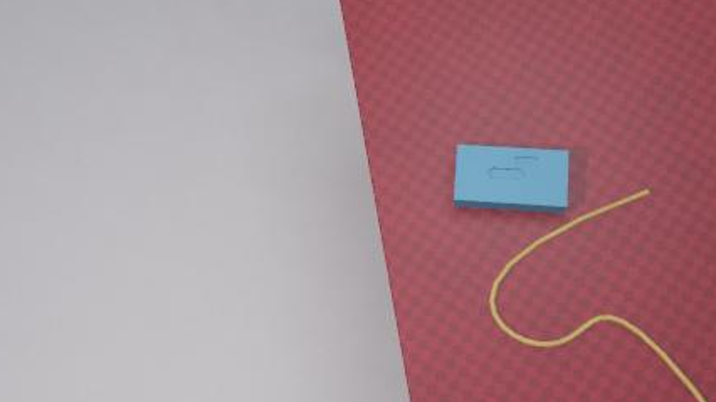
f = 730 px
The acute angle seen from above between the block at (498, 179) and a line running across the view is 6°.
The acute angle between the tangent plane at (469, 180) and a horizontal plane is 0°.
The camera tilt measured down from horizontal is 73°.
